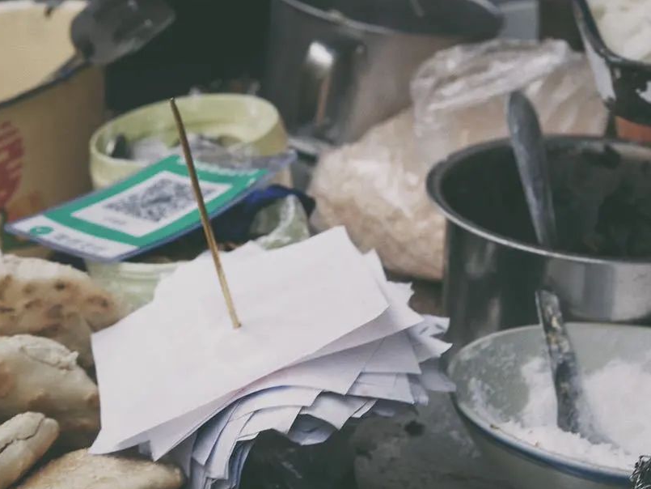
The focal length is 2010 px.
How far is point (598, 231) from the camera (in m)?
1.17
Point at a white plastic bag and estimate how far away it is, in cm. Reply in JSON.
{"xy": [438, 133], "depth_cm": 125.6}
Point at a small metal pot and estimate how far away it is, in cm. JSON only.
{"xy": [358, 43], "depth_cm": 130.5}
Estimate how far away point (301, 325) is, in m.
0.97
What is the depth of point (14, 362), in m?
0.97
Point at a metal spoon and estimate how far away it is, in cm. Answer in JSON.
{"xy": [565, 372], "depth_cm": 102.9}
